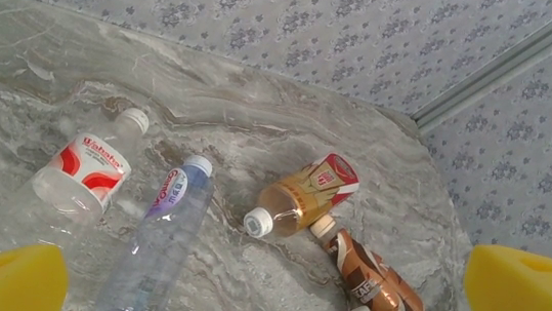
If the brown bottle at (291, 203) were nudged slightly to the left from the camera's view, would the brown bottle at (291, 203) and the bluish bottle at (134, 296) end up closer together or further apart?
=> closer together
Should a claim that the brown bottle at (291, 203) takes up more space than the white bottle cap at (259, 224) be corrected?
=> no
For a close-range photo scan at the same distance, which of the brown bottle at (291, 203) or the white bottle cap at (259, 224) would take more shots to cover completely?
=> the brown bottle
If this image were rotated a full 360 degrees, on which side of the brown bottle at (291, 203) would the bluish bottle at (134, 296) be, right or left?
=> left
